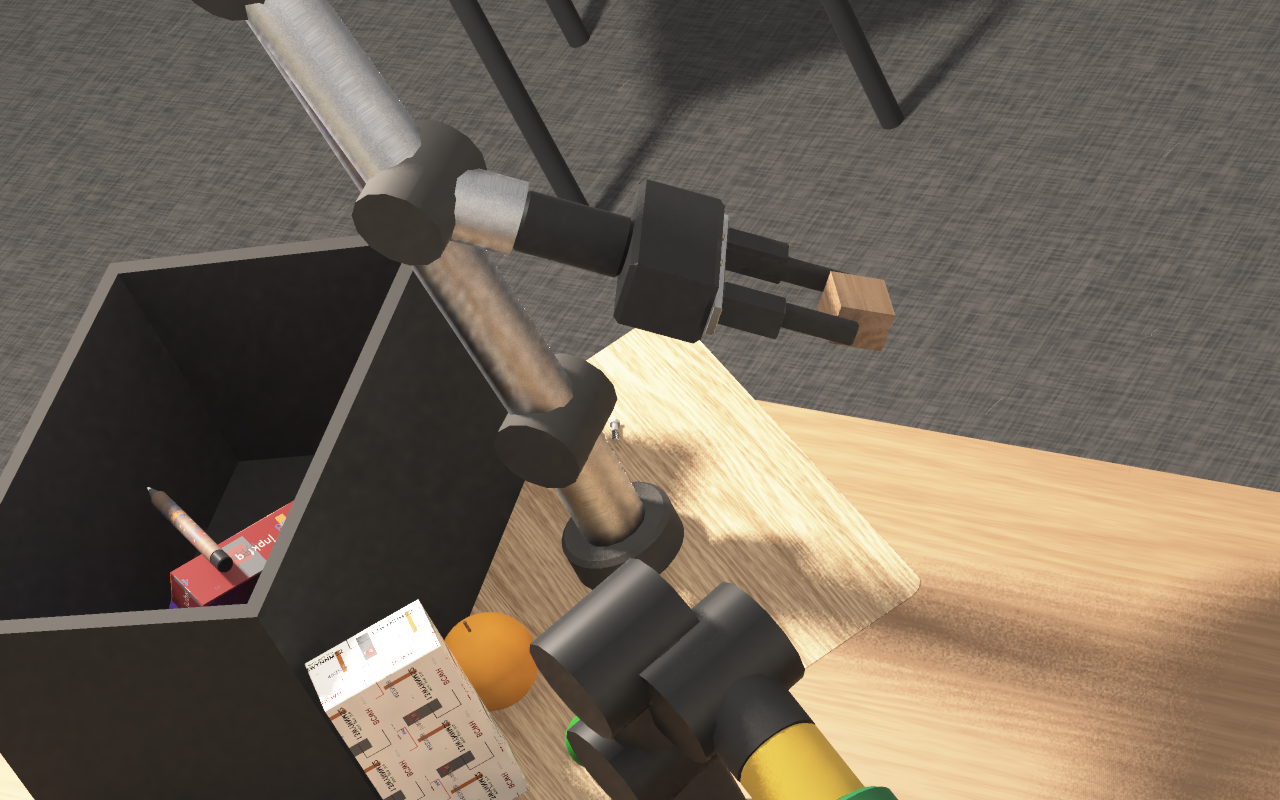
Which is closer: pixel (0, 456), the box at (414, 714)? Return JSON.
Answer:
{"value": "box at (414, 714)"}
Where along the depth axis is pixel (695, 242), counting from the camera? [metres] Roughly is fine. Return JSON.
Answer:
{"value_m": 3.0}
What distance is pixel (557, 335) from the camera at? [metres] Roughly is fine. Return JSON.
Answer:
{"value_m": 5.1}
